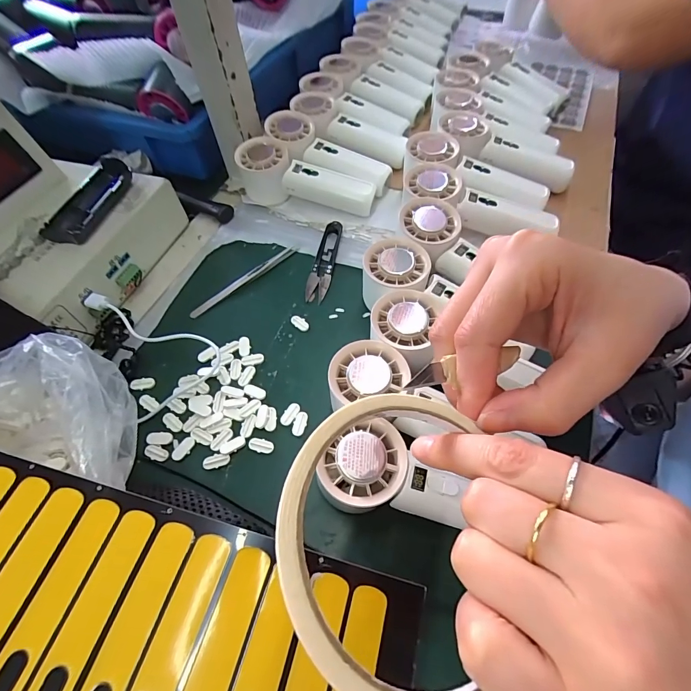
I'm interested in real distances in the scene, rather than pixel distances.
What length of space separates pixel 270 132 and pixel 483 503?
0.454 m

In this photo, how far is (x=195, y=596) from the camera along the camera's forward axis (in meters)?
0.170

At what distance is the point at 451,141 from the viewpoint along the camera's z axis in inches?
16.31

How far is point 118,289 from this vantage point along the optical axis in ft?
1.215

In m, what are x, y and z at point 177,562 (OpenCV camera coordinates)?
(-0.078, 0.101, 0.177)

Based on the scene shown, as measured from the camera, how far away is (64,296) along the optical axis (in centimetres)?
32.6

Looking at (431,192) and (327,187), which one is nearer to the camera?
(431,192)

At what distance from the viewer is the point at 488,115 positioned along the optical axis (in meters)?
0.457

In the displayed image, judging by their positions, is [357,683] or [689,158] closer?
[357,683]

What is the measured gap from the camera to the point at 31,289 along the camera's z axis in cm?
32.2

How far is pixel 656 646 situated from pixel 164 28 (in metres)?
0.594

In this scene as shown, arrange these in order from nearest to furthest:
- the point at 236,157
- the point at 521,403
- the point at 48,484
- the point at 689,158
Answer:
1. the point at 521,403
2. the point at 48,484
3. the point at 236,157
4. the point at 689,158

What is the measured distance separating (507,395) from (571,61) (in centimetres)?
74.7

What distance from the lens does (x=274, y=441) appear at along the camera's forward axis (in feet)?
0.977

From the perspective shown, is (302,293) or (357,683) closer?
(357,683)

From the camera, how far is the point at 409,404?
14.4cm

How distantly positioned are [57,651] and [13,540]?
5.6 cm

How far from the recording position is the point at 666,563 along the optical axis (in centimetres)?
9.3

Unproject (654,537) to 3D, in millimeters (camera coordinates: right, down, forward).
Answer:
(80, 50, 98)

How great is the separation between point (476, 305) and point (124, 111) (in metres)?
0.495

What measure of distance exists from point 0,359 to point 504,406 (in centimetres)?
27.2

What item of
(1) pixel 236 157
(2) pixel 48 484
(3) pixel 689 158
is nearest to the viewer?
(2) pixel 48 484

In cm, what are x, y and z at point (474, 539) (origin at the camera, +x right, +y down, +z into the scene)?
(3.9, 5.9, 11.5)
